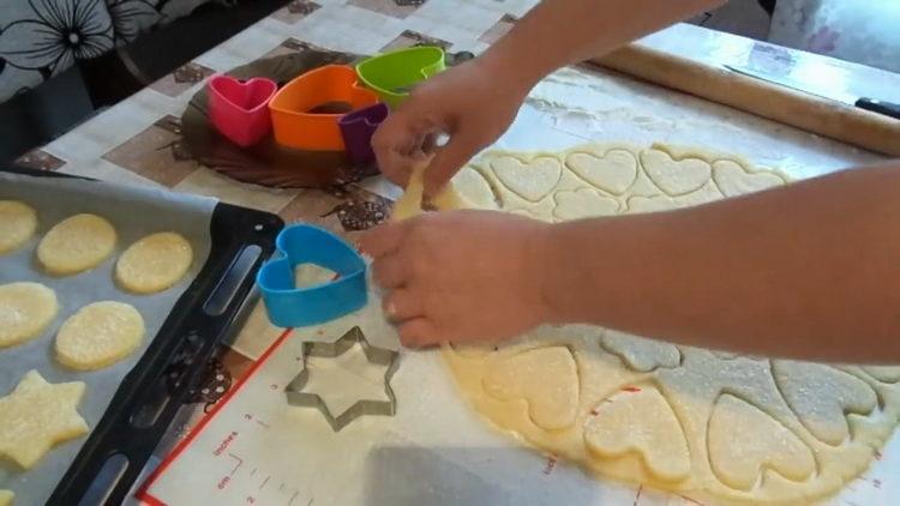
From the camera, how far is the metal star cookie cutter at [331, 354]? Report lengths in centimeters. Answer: roughly 83.5 centimeters
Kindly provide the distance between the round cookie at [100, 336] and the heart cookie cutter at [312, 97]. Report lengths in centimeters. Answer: roughly 29.3 centimeters
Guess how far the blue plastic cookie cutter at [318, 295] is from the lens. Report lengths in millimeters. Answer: roughly 846 millimeters
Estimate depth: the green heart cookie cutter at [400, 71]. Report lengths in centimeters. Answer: roughly 104.5 centimeters
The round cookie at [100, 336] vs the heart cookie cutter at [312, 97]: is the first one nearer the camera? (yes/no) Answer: yes
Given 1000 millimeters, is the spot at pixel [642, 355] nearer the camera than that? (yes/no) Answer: yes
